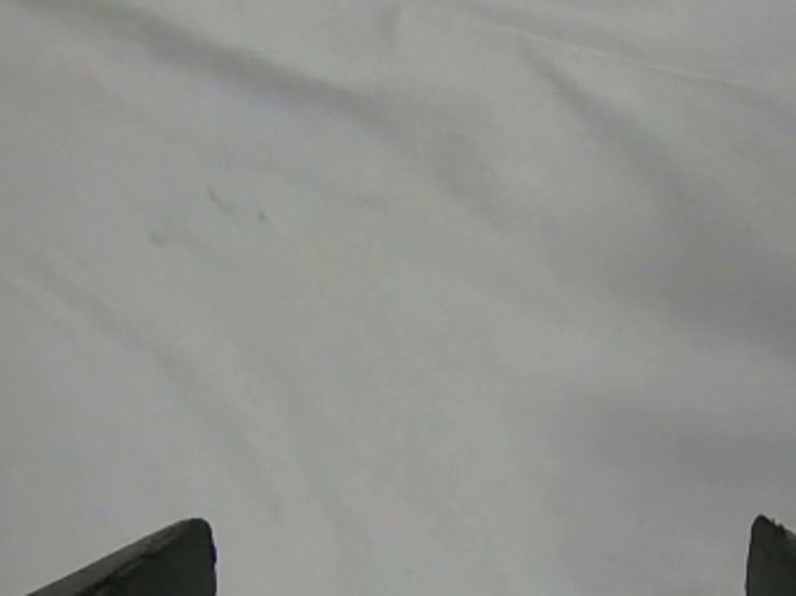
Question: Are the gripper fingertips closer than 0.2 m to the t-shirt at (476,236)? Answer yes or no.
Answer: Yes.

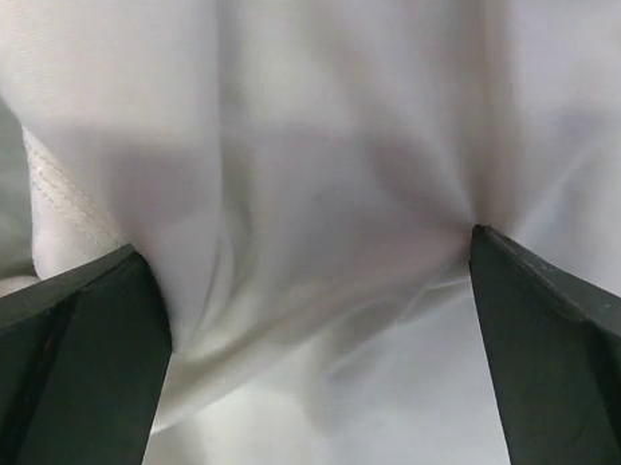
Question: Are the gripper fingertips closer than 0.1 m to the cloth at (280,64)? Answer yes or no.
Answer: Yes.

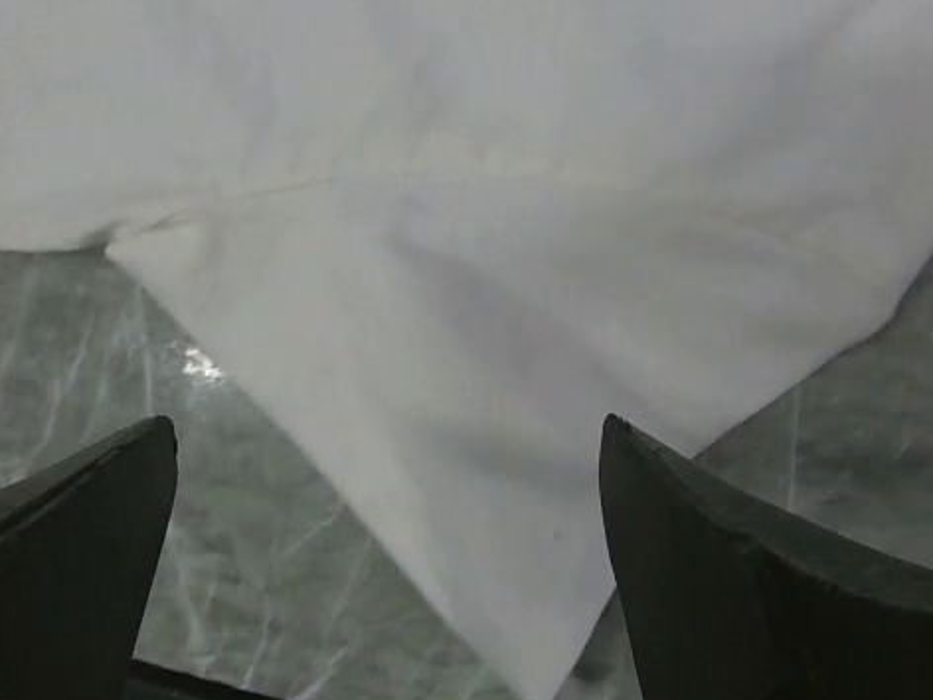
Question: Are the gripper fingertips closer than 0.2 m to the cloth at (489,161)? Answer yes or no.
Answer: Yes.

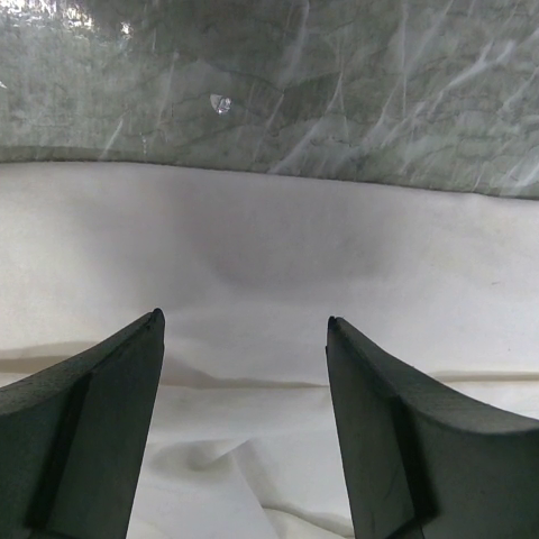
Question: Are the gripper fingertips closer than 0.041 m to the cloth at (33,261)? Answer yes or no.
Answer: No.

